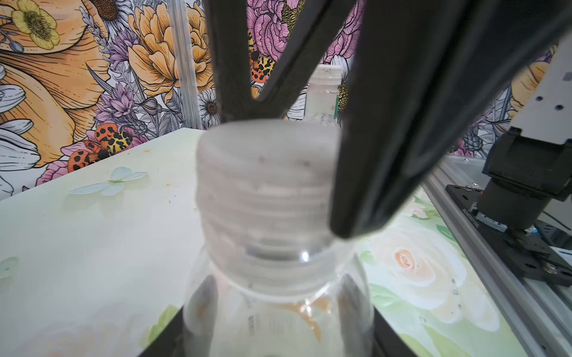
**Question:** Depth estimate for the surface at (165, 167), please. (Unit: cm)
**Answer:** 45.0cm

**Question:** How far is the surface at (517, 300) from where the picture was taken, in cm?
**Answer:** 22.4cm

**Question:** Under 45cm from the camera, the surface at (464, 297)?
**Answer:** Yes

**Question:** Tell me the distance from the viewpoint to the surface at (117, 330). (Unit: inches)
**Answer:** 7.1in

